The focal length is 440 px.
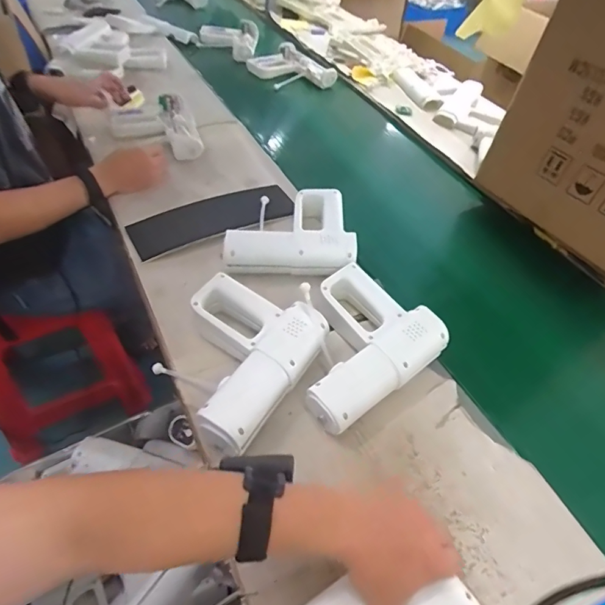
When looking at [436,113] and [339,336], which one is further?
[436,113]

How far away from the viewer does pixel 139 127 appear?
97.1cm

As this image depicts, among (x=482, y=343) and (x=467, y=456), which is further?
(x=482, y=343)

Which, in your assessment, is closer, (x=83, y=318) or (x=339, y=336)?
(x=339, y=336)

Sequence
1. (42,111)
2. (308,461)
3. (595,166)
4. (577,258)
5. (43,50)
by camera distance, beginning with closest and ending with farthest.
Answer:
(308,461)
(595,166)
(577,258)
(42,111)
(43,50)

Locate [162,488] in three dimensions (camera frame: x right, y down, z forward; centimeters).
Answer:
(-11.1, 14.7, 34.7)

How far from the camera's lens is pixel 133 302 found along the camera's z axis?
3.223ft

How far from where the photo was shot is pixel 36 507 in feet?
1.025

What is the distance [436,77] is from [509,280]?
706mm

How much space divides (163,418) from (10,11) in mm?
953

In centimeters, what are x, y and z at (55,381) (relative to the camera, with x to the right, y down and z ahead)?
(-79.0, 25.2, 139.9)

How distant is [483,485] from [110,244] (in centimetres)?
87.7

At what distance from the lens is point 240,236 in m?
0.692

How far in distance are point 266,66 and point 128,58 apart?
40.1 centimetres

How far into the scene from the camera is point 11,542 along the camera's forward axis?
0.999ft

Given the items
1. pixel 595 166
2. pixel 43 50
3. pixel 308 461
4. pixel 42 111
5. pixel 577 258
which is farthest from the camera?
pixel 43 50

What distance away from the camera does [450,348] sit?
51.71 inches

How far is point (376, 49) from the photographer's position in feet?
4.666

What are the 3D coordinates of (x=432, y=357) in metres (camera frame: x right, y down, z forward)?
(0.174, 0.074, 0.587)

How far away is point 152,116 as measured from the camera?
1.000 m

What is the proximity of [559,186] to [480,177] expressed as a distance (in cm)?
18.5

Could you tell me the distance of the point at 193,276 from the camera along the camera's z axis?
700mm

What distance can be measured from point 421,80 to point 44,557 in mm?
1457
